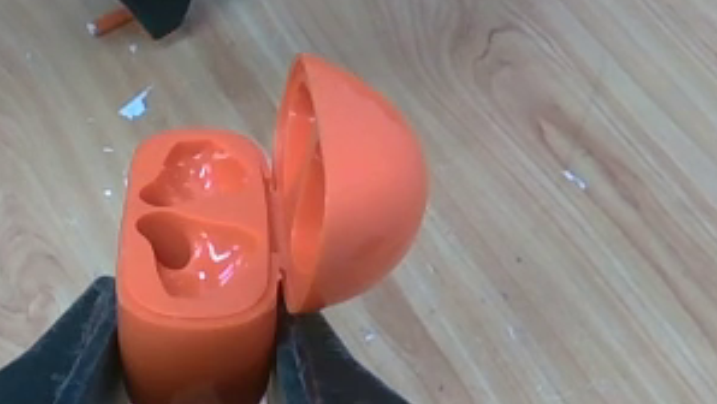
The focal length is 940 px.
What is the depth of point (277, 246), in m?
0.12
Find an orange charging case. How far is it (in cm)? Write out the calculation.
Location: (224, 224)
Edge pixels: (120, 355), (377, 95)
Apparent span = √((377 − 120)² + (355 − 95)²) = 366 px
True span ≈ 4.6 cm
Distance = focal length × true span / apparent span = 940 × 4.6 / 366 = 11.8 cm
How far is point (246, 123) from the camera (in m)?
0.34
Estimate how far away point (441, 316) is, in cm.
30.1
